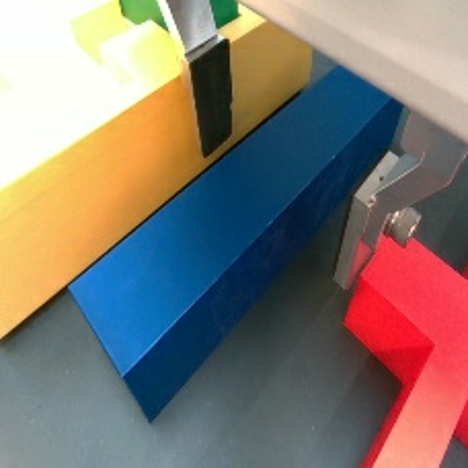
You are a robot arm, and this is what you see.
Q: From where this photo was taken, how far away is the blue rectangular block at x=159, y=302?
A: about 11.3 centimetres
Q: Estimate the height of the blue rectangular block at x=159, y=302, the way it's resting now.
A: about 3.7 centimetres
